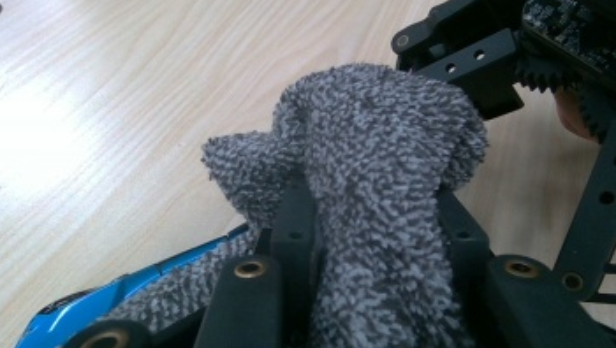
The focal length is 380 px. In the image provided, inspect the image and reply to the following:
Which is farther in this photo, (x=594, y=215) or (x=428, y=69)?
(x=428, y=69)

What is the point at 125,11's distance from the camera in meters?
0.290

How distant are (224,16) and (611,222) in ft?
0.857

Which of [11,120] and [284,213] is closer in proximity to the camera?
[284,213]

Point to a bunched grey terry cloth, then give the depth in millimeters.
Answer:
[368,139], 78 millimeters

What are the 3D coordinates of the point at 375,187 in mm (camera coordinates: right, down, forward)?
(13, 3, 72)

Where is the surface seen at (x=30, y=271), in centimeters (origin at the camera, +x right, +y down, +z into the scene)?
(-11.4, 4.0, 16.1)

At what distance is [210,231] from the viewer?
0.546 ft

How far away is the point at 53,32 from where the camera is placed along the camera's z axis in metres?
0.278

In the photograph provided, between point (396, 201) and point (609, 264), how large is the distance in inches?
2.72

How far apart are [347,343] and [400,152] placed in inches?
1.46

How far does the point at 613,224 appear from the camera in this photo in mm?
92

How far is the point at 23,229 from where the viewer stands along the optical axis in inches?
6.85

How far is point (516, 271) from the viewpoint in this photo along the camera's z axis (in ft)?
0.213

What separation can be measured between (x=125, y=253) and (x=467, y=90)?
0.149 m

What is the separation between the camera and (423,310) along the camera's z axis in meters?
0.063

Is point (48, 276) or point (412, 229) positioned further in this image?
point (48, 276)

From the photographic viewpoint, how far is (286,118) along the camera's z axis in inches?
3.84
